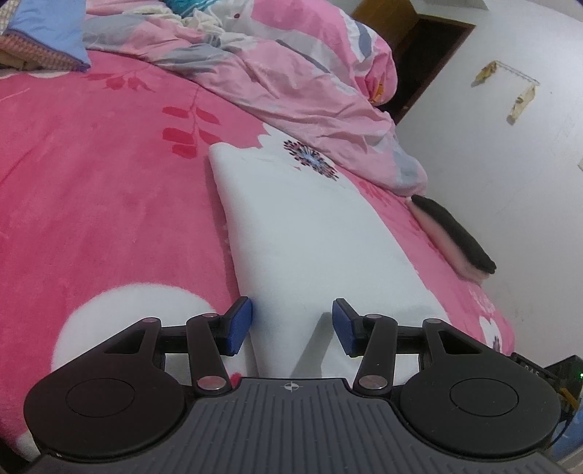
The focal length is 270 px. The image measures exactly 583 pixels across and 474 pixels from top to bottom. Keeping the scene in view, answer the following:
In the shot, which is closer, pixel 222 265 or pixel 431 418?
pixel 431 418

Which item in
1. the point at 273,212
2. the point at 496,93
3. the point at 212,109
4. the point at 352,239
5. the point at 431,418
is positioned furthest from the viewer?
the point at 496,93

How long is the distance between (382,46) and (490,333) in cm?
102.1

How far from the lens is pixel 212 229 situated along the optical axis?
0.21 meters

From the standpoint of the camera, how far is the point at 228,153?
276 millimetres

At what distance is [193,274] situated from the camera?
0.17m

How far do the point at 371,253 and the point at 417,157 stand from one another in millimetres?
1905

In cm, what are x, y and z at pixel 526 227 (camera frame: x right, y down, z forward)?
(130.2, -6.4, 109.7)

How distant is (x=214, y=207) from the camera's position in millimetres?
235

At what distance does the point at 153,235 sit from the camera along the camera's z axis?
0.17m

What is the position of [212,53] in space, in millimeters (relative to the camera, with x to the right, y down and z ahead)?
(-184, -429, 504)

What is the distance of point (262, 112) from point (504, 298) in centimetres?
148.9

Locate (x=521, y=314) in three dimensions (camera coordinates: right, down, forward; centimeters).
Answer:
(122.1, 39.9, 102.9)

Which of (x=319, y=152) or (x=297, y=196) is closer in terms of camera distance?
(x=297, y=196)

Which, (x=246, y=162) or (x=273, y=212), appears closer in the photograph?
(x=273, y=212)

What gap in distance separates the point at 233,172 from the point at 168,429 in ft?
0.75

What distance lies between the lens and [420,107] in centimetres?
188.5

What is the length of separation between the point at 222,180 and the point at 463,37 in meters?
2.62

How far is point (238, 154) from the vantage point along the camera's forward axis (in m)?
0.28

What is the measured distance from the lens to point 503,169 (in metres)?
1.26

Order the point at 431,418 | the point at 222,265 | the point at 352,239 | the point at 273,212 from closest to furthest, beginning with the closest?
the point at 431,418, the point at 222,265, the point at 273,212, the point at 352,239

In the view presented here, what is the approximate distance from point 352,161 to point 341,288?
523mm

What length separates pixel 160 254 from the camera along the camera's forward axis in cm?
16.4
